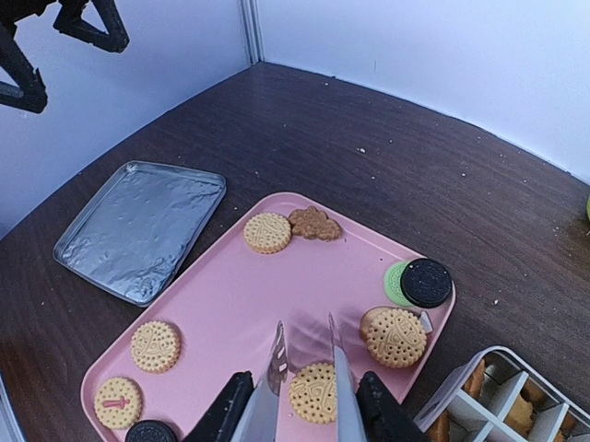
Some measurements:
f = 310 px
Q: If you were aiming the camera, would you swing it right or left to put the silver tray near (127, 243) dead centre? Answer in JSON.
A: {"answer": "left"}
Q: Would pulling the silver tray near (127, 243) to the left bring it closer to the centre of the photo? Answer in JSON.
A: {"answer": "no"}
